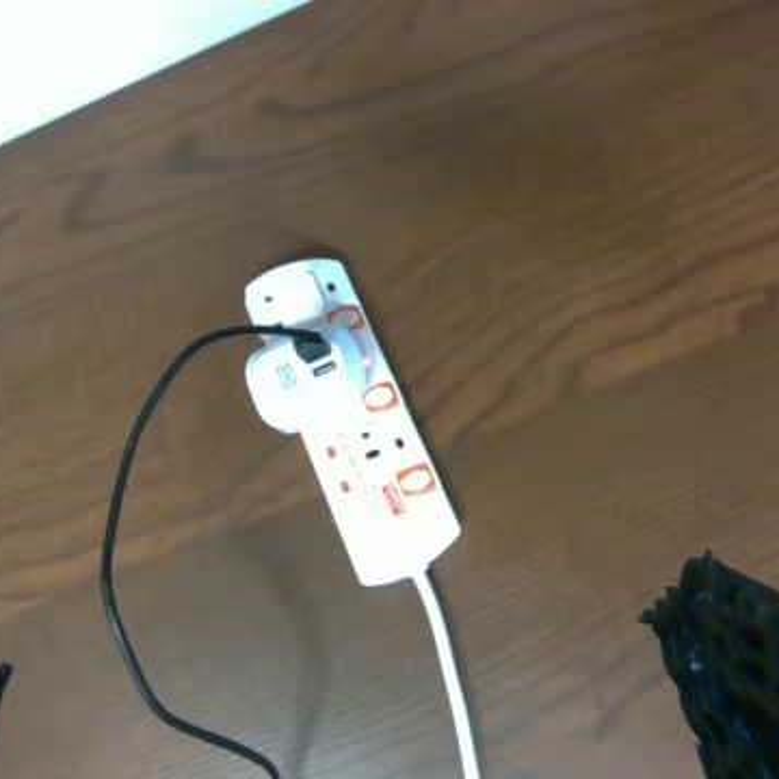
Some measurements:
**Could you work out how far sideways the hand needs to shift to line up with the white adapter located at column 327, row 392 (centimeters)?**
1.9cm right

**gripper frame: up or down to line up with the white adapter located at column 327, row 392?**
Down

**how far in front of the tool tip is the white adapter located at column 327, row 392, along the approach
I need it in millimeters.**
Approx. 292mm

